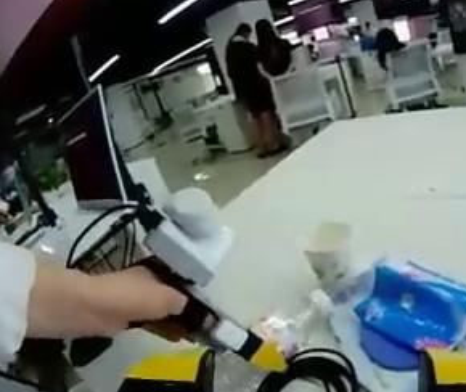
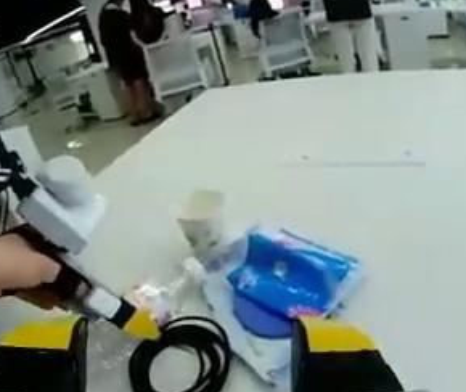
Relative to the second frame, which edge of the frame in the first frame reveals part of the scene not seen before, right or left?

left

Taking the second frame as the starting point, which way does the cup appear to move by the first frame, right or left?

right

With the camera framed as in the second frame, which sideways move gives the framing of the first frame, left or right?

left

